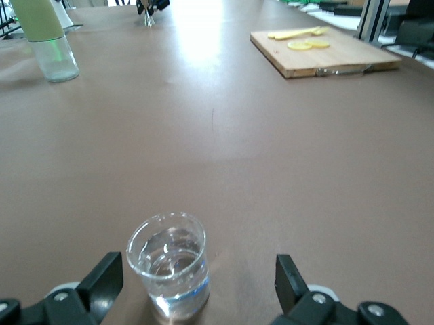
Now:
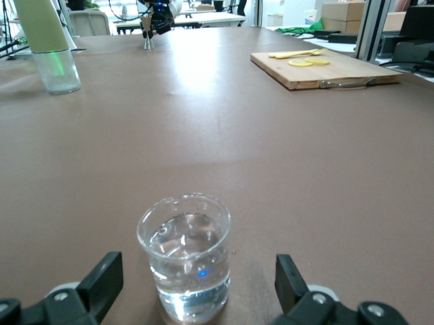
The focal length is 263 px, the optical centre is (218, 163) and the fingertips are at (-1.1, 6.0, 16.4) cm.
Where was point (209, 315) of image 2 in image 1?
[191, 312]
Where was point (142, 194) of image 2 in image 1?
[139, 195]
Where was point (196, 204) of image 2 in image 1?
[179, 221]
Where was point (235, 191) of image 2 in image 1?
[228, 192]
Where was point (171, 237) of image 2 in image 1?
[158, 247]
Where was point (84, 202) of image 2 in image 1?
[85, 203]
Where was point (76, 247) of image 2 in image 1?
[80, 247]
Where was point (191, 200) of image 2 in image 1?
[174, 217]
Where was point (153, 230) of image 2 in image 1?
[141, 245]
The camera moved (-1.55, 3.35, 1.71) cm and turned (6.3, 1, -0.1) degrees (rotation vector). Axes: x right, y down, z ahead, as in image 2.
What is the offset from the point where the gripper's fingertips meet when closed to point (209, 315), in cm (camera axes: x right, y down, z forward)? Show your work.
In image 1: (191, 312)
Lens distortion: small
Without the rotation = (191, 312) rotated by (-6.3, -1, 0.1) degrees = (184, 353)
Disparity in y = 353 - 315 = 38 px
Pixels from centre = 353 - 163 = 190 px
Depth = (focal length · move down - pixels from centre · move ahead) / disparity = (263 · 3.35 - 190 · 1.71) / 38 = (881.05 - 324.9) / 38 = 556.15 / 38 = 14.6 cm
Right of the camera = (x - centre x) · depth / focal length = (209 - 218) · 14.6 / 263 = -0.5 cm
Down from the camera = (y - centre y) · depth / focal length = (315 - 163) · 14.6 / 263 = 8.4 cm
From the fingertips = (right, down, depth) - fingertips = (-0.5, 8.4, 14.6) - (-1.1, 6.0, 16.4) = (0.6, 2.4, -1.8) cm
Between the fingers? no
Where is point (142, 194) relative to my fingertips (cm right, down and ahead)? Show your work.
In image 1: (139, 195)
Lens distortion: small
Without the rotation = (139, 195) rotated by (-6.3, -1, 0.1) degrees = (132, 225)
Disparity in y = 225 - 194 = 31 px
Pixels from centre = 225 - 163 = 62 px
Depth = (focal length · move down - pixels from centre · move ahead) / disparity = (263 · 3.35 - 62 · 1.71) / 31 = (881.05 - 106.02) / 31 = 775.03 / 31 = 25.0 cm
Right of the camera = (x - centre x) · depth / focal length = (142 - 218) · 25.0 / 263 = -7.2 cm
Down from the camera = (y - centre y) · depth / focal length = (194 - 163) · 25.0 / 263 = 2.9 cm
From the fingertips = (right, down, depth) - fingertips = (-7.2, 2.9, 25.0) - (-1.1, 6.0, 16.4) = (-6.1, -3.1, 8.6) cm
Between the fingers? no
